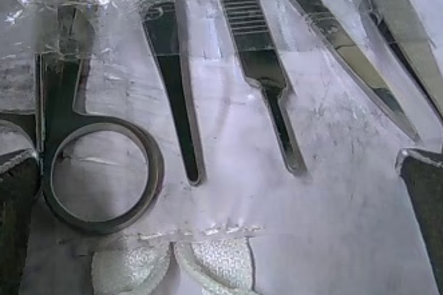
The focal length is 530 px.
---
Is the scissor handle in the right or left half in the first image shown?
left
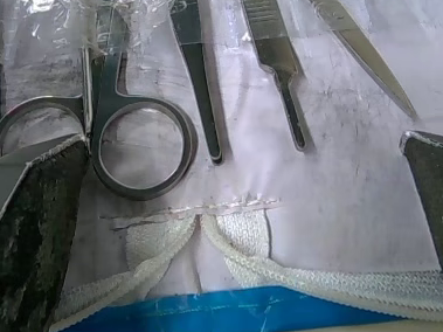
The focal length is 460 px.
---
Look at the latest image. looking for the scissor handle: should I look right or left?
left
